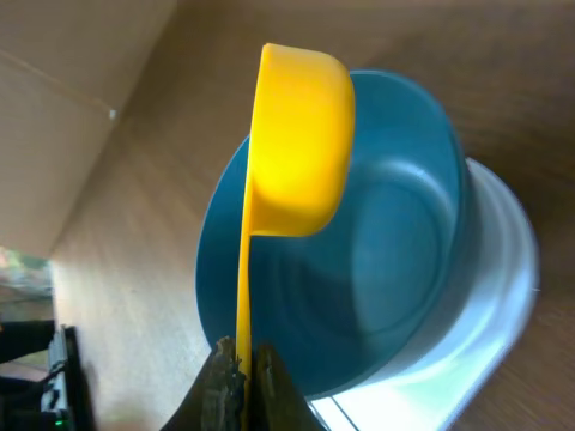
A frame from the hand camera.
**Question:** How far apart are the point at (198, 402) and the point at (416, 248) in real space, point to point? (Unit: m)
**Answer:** Estimated: 0.178 m.

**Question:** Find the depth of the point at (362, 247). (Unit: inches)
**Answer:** The point at (362, 247) sits about 9.6 in away.

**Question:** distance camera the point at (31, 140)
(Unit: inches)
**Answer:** 31.5 in, roughly.

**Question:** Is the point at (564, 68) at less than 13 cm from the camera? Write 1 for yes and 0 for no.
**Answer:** 0

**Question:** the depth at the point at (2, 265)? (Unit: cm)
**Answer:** It's roughly 234.7 cm from the lens.

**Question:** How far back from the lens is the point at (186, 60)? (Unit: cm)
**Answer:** The camera is 68.3 cm from the point at (186, 60).

